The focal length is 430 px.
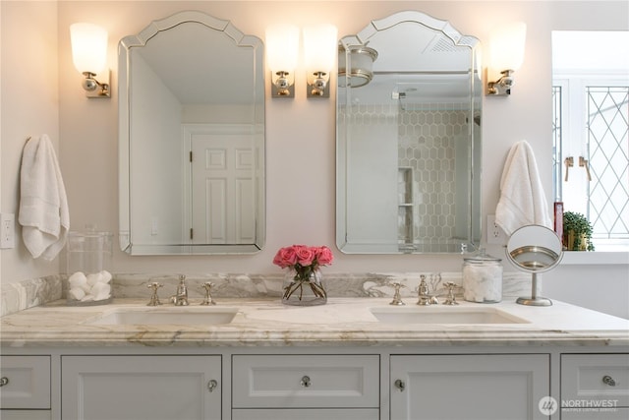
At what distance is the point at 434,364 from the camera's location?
4.16ft

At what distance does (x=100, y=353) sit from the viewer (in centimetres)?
125

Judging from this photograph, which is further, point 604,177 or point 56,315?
point 604,177

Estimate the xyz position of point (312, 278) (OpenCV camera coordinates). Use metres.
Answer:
(-0.01, 0.26, 1.65)

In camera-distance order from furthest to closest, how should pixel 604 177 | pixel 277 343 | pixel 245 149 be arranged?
1. pixel 604 177
2. pixel 245 149
3. pixel 277 343

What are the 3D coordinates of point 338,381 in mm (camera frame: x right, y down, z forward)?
(70, 498, 1266)

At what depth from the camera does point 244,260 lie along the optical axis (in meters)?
1.82

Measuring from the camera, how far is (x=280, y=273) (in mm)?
1811

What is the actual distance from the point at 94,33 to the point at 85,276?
3.12 feet

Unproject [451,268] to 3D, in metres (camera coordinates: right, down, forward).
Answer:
(0.58, 0.25, 1.85)

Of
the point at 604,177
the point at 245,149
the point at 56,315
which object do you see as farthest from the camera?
the point at 604,177

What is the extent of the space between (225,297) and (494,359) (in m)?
1.04

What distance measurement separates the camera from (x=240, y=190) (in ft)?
5.90

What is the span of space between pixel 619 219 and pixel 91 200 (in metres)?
2.53

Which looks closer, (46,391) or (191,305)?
(46,391)

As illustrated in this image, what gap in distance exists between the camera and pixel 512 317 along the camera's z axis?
1.49 meters

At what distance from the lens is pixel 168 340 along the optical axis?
4.04 feet

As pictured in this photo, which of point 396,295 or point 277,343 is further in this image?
point 396,295

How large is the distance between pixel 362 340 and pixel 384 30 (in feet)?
4.21

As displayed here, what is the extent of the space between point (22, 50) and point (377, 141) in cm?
138

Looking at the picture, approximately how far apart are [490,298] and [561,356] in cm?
43

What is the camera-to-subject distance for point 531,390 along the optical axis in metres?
1.27

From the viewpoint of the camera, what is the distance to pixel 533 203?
177cm
